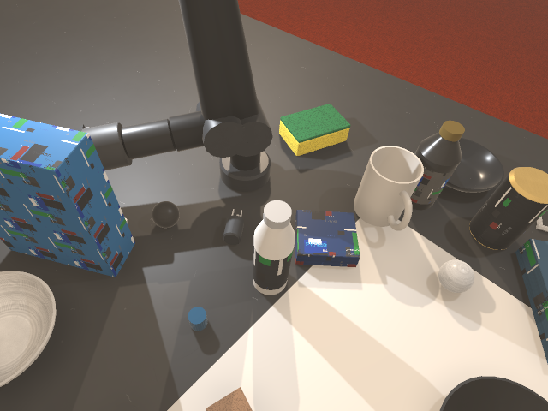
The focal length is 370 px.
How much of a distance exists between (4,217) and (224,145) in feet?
0.927

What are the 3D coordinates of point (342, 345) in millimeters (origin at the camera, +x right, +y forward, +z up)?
(85, 459, -175)

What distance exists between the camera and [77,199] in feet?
1.241

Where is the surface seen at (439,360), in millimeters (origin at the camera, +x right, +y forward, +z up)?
(206, 455, -193)

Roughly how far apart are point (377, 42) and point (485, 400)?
248.1 centimetres

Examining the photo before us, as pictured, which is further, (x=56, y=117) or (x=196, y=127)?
(x=56, y=117)

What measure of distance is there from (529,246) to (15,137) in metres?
0.662

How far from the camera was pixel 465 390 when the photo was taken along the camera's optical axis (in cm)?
41.6

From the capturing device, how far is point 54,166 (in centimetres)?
34.0

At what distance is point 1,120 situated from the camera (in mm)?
375

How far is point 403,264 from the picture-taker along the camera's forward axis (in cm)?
54.0

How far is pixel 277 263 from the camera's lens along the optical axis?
430mm

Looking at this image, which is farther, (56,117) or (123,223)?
(56,117)

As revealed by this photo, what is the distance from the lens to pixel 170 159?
25.31 inches

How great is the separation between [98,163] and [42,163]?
0.062 meters

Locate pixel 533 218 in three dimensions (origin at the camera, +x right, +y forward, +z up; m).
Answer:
(0.352, 0.499, -0.018)

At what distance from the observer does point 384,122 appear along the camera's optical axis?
74.7 cm

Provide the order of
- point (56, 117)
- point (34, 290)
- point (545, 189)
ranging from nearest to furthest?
point (34, 290) < point (545, 189) < point (56, 117)

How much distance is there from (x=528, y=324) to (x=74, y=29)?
1099 millimetres

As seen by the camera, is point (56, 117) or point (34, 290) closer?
point (34, 290)

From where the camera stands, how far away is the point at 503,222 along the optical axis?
519 millimetres

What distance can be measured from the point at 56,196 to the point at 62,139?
0.058m

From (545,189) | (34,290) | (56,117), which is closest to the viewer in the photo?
(34,290)
